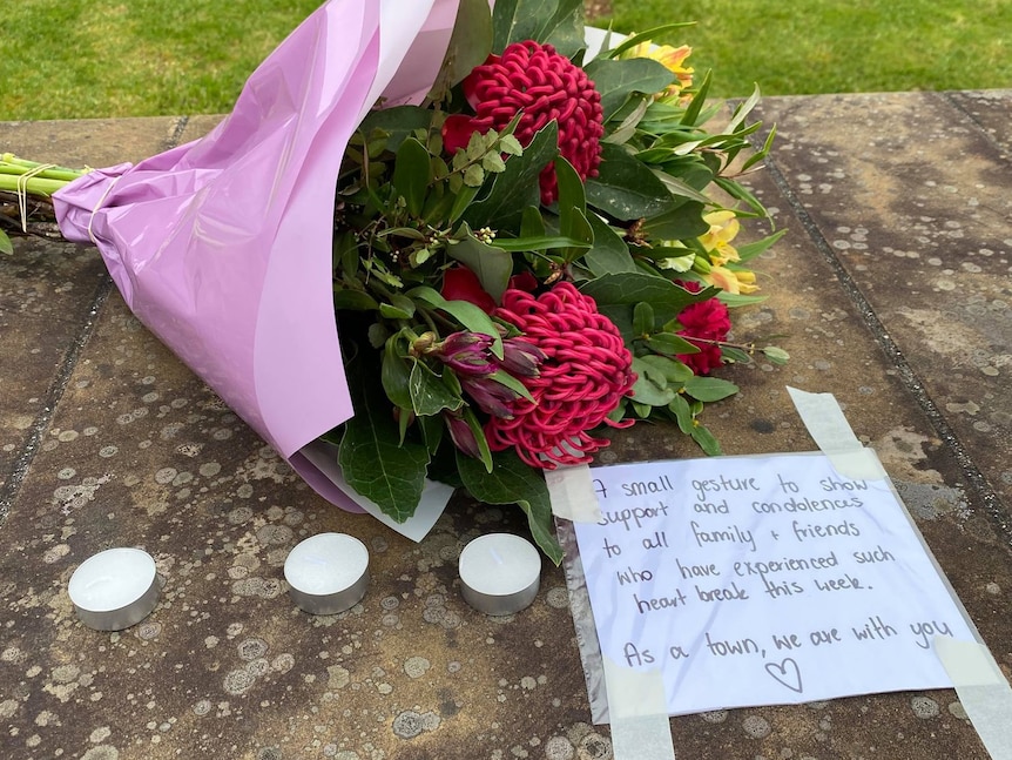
Prompt: Do you think the masking tape located at (836, 436) or the red waratah flower located at (562, 378) is closer to the camera?
[a] the masking tape
[b] the red waratah flower
Response: [b] the red waratah flower

Prompt: camera to the surface at (125, 618) distance pls
[a] 27.4 cm
[b] 58.8 cm
Response: [b] 58.8 cm

Prompt: Now determine: the surface at (863, 280) or the handwritten note located at (761, 582), which is farther from the camera?
[a] the handwritten note located at (761, 582)
[b] the surface at (863, 280)
Response: [b] the surface at (863, 280)

Prompt: Depth estimate for the tea light candle located at (114, 589), please.
[a] 59.1 cm
[b] 119.5 cm
[c] 29.3 cm
Response: [a] 59.1 cm

Prompt: What depth would a depth sensor at the camera report for the green leaf located at (379, 449)?
[a] 60.5 cm
[b] 28.3 cm
[c] 276.8 cm
[d] 129.4 cm
Response: [a] 60.5 cm

Prompt: What's the straight distance from the surface at (998, 543) over to the tea light candle located at (114, 589)?
[a] 140.4 cm
[b] 92.2 cm
[c] 39.7 cm
[d] 60.5 cm
Response: [c] 39.7 cm

Prompt: Distance between the green leaf located at (379, 449) and the surface at (863, 280) please
[a] 60.6 cm
[b] 20.7 cm
[c] 103.8 cm
[d] 35.4 cm
Response: [d] 35.4 cm

